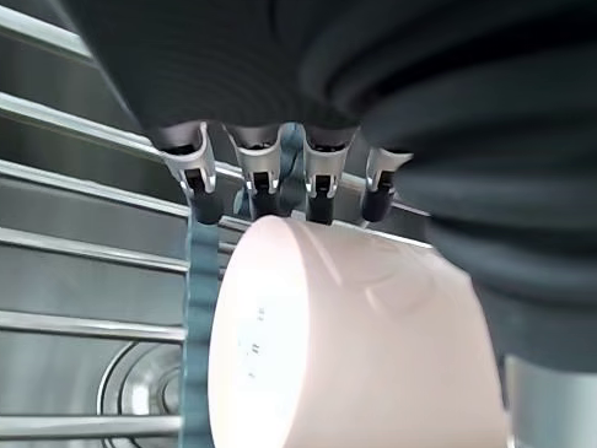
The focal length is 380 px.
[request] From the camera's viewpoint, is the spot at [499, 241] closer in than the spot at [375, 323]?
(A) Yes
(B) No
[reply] (A) Yes
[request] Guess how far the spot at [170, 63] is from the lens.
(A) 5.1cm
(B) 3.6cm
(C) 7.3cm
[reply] (C) 7.3cm
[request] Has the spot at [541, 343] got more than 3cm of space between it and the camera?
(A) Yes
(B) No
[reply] (A) Yes
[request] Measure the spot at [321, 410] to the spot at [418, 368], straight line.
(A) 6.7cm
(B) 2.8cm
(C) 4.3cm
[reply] (B) 2.8cm
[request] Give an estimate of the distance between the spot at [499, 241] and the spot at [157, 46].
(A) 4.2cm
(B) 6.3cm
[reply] (B) 6.3cm
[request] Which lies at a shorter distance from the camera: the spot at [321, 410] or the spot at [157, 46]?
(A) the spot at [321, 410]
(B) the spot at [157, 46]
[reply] (B) the spot at [157, 46]
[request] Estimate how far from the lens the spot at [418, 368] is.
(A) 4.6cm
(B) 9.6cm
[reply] (B) 9.6cm
